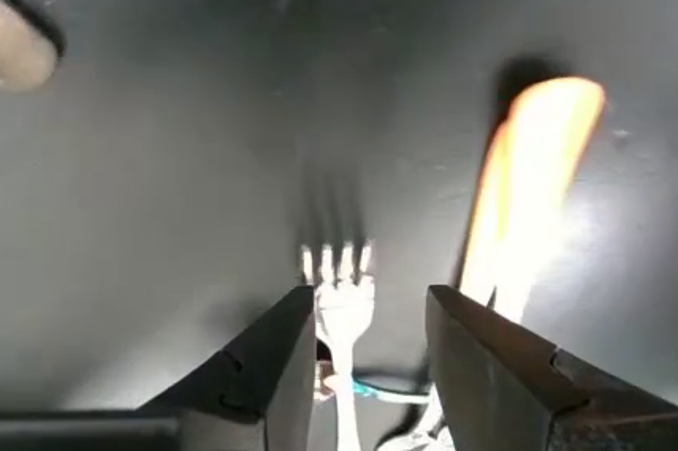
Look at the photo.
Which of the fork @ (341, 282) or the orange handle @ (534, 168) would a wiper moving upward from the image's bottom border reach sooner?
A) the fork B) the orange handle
A

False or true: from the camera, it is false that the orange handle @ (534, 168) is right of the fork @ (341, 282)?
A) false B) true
A

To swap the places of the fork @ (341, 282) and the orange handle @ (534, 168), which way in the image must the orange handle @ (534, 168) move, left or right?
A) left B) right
A

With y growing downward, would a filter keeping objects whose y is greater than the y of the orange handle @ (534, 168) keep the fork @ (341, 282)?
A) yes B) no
A

